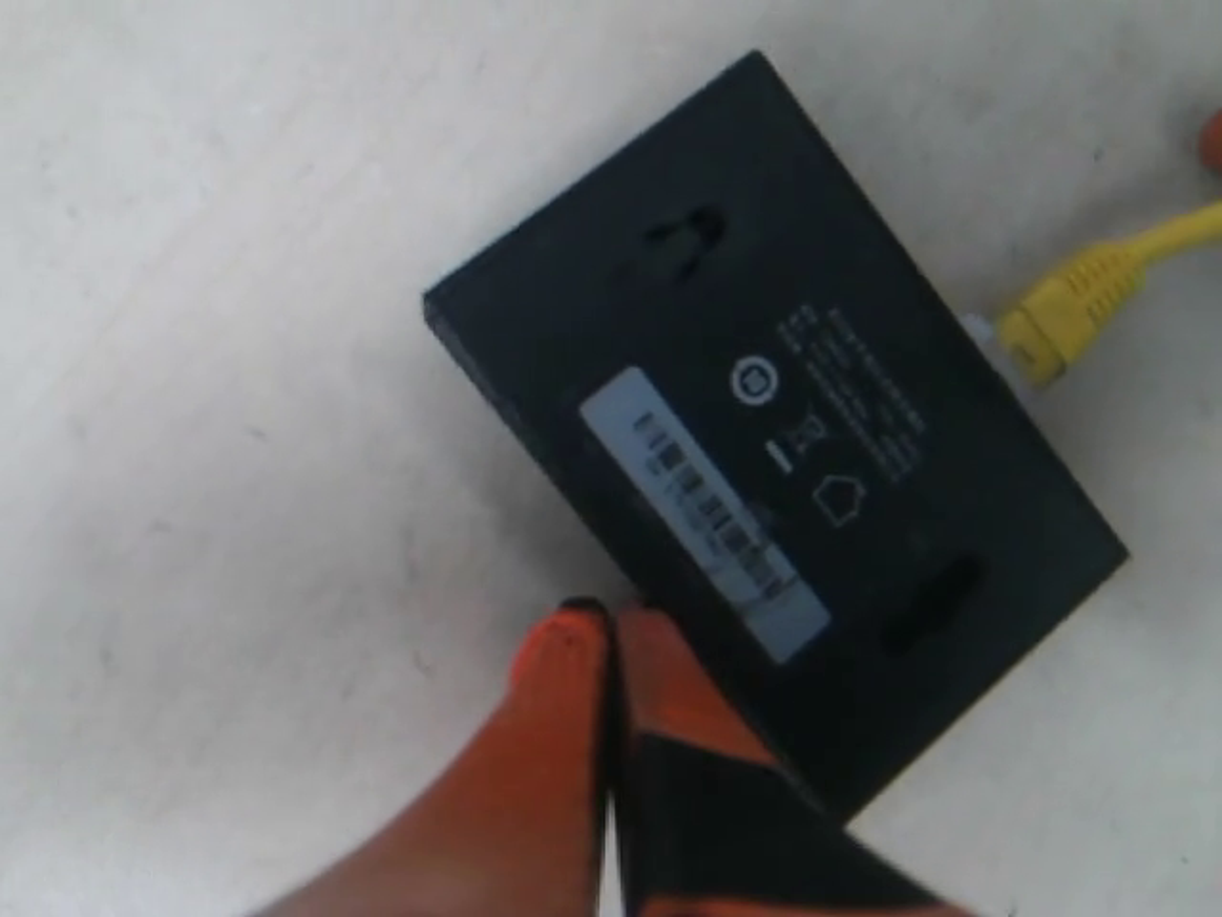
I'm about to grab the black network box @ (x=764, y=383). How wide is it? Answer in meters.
roughly 0.051 meters
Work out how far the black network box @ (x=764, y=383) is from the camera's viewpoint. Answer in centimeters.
roughly 11.0 centimeters
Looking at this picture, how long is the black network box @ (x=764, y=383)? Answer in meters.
roughly 0.076 meters
